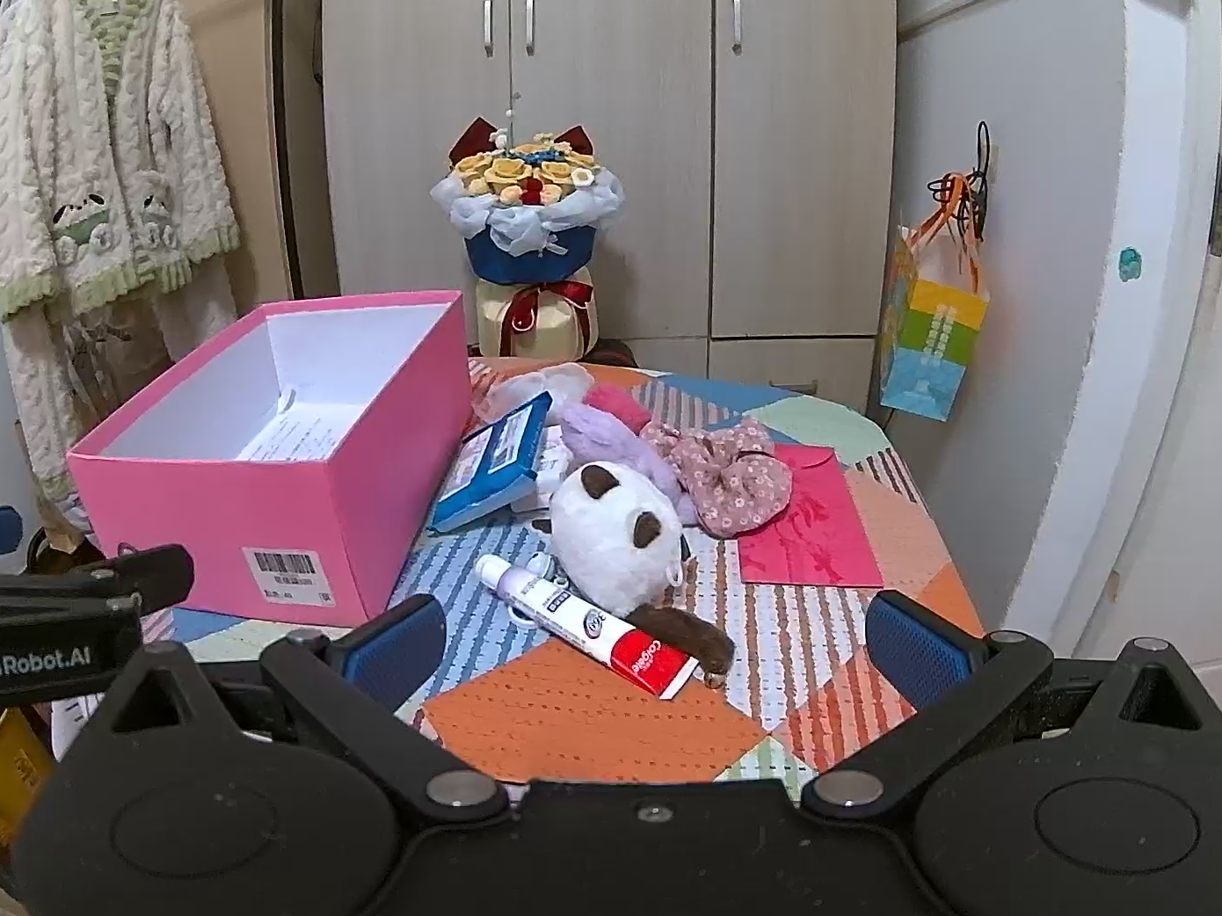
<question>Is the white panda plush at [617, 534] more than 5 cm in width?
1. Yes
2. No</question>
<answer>1. Yes</answer>
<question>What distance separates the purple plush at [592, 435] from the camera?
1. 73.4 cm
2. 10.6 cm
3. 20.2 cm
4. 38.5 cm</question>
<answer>4. 38.5 cm</answer>
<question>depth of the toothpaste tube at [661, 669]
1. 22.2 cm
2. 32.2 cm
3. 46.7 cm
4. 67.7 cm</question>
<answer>2. 32.2 cm</answer>
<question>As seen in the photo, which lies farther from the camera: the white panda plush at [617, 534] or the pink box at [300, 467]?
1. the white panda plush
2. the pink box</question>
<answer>1. the white panda plush</answer>
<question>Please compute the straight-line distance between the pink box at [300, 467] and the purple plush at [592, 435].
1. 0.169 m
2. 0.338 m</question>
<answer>1. 0.169 m</answer>
